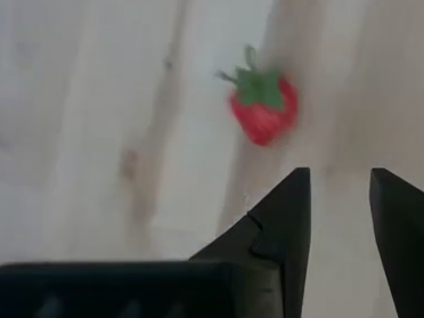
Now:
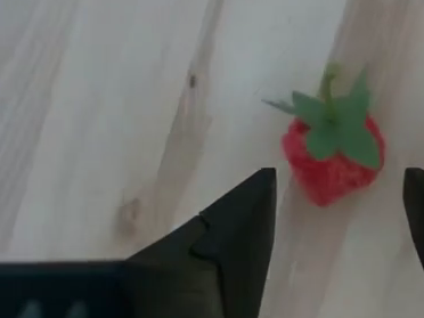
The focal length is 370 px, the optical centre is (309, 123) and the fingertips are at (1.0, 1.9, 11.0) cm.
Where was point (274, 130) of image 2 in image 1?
[223, 94]
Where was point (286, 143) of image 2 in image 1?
[232, 102]
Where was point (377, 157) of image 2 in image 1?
[284, 104]
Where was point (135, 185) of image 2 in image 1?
[132, 140]
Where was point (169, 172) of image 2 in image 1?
[155, 129]
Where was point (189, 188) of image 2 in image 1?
[170, 140]
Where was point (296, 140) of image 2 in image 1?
[237, 100]
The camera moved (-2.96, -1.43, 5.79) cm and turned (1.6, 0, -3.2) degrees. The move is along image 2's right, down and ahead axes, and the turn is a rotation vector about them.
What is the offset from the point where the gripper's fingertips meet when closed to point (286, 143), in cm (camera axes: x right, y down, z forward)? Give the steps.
In image 1: (232, 102)
Lens distortion: small
Without the rotation = (232, 102) rotated by (-1.6, 0, 3.2) degrees = (233, 108)
Shift in x = 233 - 286 = -53 px
Pixels from centre = 233 - 309 = -76 px
Depth = (focal length * move right - pixels from centre * move ahead) / shift = (370 * (-2.96) - (-76) * 5.79) / (-53) = (-1095.2 - (-440.04)) / (-53) = -655.16 / (-53) = 12.4 cm
Right of the camera = (x - centre x) * depth / focal length = (286 - 309) * 12.4 / 370 = -0.8 cm
Down from the camera = (y - centre y) * depth / focal length = (143 - 123) * 12.4 / 370 = 0.7 cm
Offset = (right, down, depth) - fingertips = (-0.8, 0.7, 12.4) - (1.0, 1.9, 11.0) = (-1.8, -1.2, 1.4) cm
Would closing now pinch that exact spot? no
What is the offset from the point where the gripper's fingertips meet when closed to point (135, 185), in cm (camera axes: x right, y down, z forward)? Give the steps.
In image 1: (132, 140)
Lens distortion: small
Without the rotation = (132, 140) rotated by (-1.6, 0, 3.2) degrees = (131, 140)
Shift in y = 140 - 185 = -45 px
Pixels from centre = 140 - 123 = 17 px
Depth = (focal length * move down - pixels from centre * move ahead) / shift = (370 * (-1.43) - 17 * 5.79) / (-45) = (-529.1 - 98.43) / (-45) = -627.53 / (-45) = 13.9 cm
Right of the camera = (x - centre x) * depth / focal length = (135 - 309) * 13.9 / 370 = -6.5 cm
Down from the camera = (y - centre y) * depth / focal length = (185 - 123) * 13.9 / 370 = 2.3 cm
Offset = (right, down, depth) - fingertips = (-6.5, 2.3, 13.9) - (1.0, 1.9, 11.0) = (-7.5, 0.4, 2.9) cm
Would closing now pinch that exact spot? no
